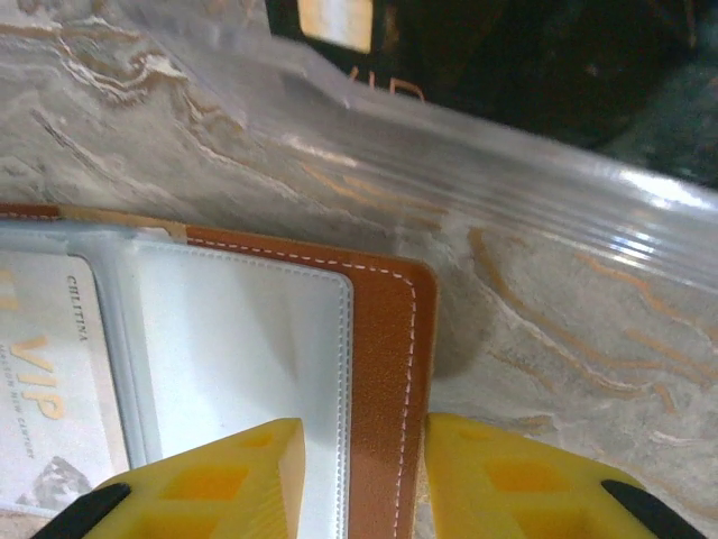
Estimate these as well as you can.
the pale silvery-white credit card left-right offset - left 8.7 centimetres
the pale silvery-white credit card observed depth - 12.4 centimetres
